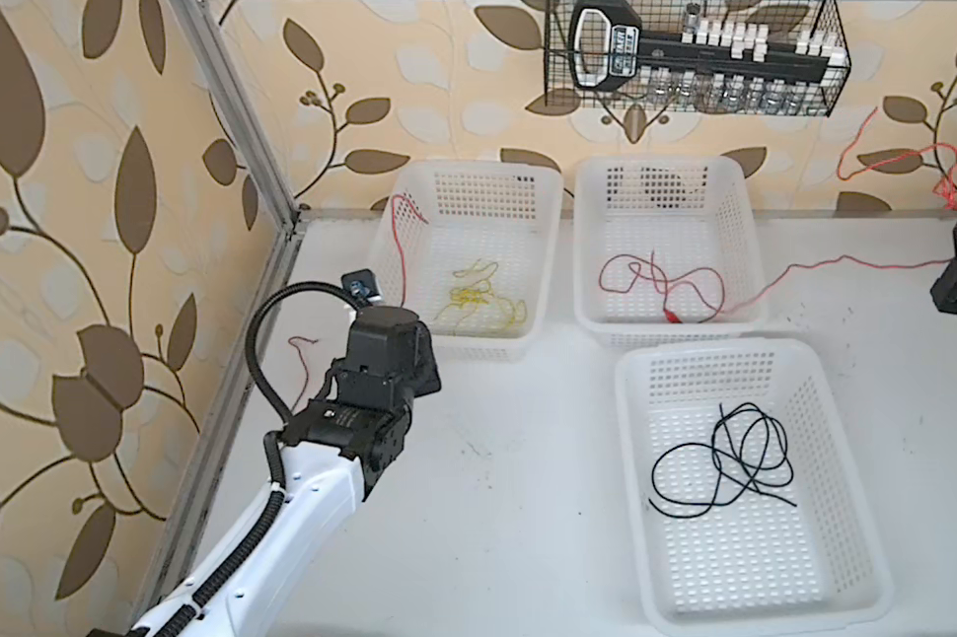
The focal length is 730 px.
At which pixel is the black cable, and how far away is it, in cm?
(745, 454), 93.3 cm
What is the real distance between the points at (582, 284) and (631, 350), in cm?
13.0
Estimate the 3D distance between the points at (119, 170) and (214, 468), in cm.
39.8
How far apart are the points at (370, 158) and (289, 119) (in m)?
0.13
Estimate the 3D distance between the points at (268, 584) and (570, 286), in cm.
59.1
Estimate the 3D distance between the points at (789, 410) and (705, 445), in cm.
12.1
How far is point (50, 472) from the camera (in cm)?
73.8
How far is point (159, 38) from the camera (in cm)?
93.8
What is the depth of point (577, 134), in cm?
113.7
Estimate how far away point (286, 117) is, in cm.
112.5
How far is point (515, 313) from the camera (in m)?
1.09
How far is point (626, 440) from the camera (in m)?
0.86
